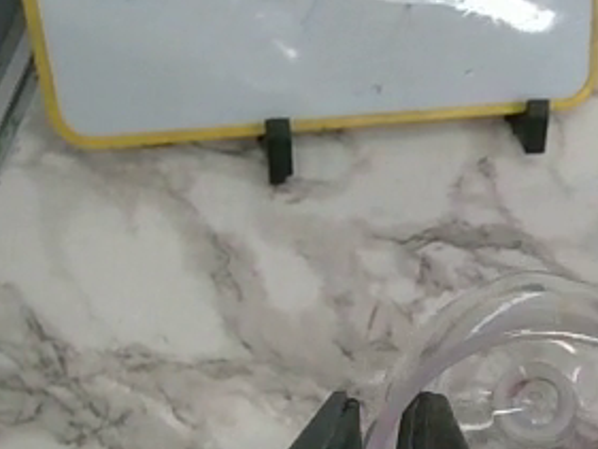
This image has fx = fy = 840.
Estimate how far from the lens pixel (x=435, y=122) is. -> 496 mm.
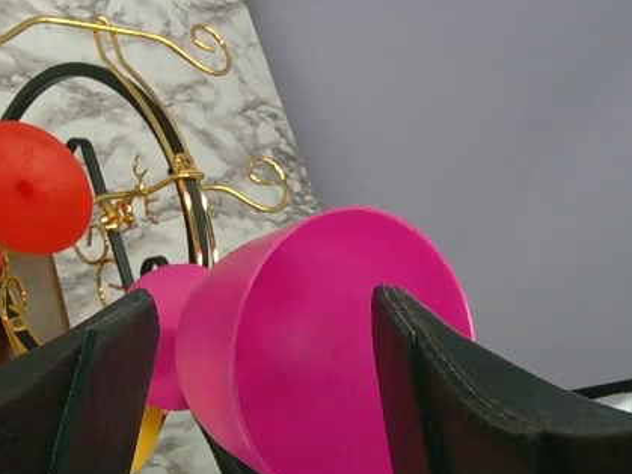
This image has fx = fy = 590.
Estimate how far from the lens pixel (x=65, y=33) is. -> 702 mm.
